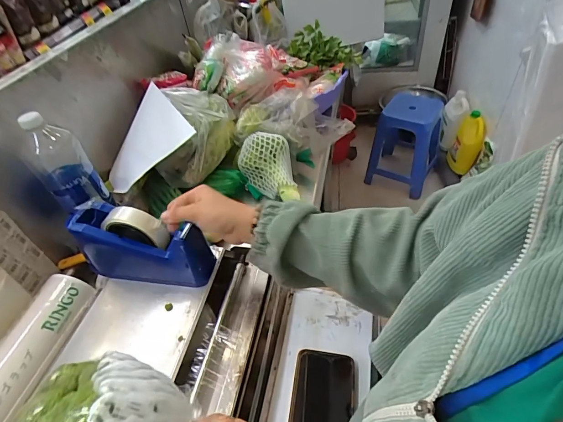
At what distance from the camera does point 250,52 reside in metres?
0.93

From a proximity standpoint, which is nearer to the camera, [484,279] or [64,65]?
[484,279]

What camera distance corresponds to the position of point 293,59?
1.06 m

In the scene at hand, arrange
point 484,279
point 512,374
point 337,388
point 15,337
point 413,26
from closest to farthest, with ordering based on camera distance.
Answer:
1. point 512,374
2. point 484,279
3. point 337,388
4. point 15,337
5. point 413,26

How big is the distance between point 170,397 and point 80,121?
2.219ft

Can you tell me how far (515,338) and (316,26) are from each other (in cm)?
104.2

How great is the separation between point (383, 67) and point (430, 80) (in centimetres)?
32.0

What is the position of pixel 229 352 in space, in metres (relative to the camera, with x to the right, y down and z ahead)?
(-0.069, 0.186, 0.457)

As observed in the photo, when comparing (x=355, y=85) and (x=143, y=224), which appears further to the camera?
(x=355, y=85)

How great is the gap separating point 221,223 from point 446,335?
10.92 inches

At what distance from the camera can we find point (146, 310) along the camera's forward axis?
20.55 inches

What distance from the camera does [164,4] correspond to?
109.4cm

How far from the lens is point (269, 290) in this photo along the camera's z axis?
513 millimetres

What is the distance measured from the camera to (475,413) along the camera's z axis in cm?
21.2

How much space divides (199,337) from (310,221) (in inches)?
8.82

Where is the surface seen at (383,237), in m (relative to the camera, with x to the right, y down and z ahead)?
(0.116, 0.030, 0.396)

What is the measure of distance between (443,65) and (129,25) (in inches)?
73.71

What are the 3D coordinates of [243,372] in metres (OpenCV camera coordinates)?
(-0.047, 0.204, 0.438)

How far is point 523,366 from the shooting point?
0.20 meters

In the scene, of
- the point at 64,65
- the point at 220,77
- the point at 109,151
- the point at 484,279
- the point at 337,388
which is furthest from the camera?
the point at 220,77

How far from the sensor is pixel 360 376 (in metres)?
0.47

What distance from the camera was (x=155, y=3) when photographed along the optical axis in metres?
1.05

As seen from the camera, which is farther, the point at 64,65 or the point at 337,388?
the point at 64,65
